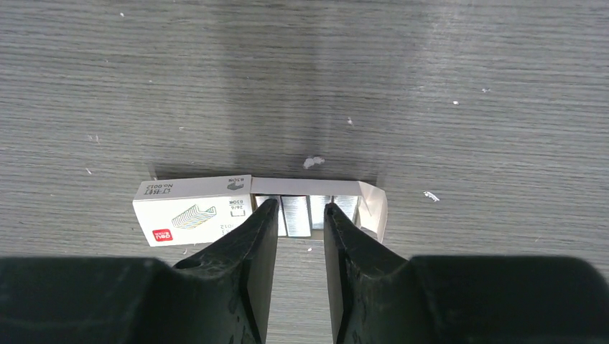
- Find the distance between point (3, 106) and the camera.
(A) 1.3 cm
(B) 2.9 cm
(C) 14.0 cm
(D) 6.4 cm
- C
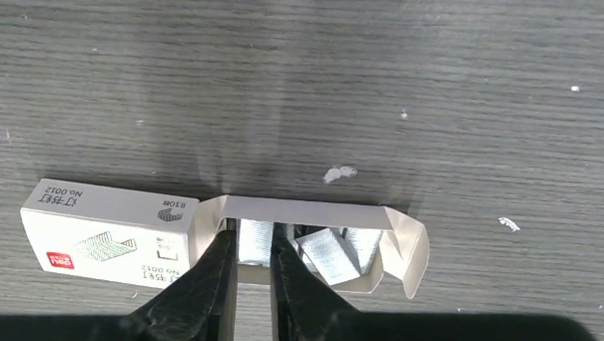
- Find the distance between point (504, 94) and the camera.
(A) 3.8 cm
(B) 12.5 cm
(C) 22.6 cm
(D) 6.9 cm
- B
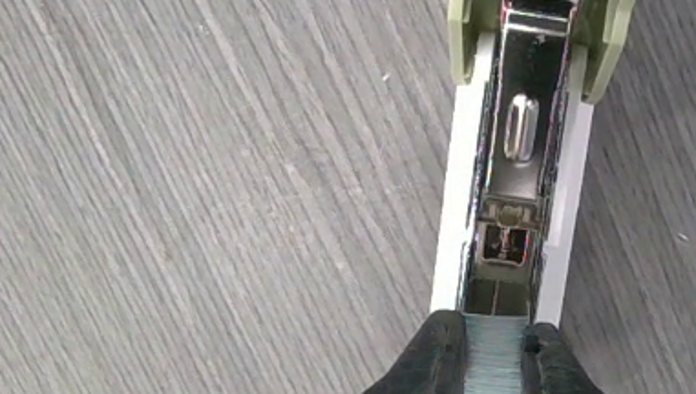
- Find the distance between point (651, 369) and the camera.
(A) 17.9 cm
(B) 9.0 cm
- A
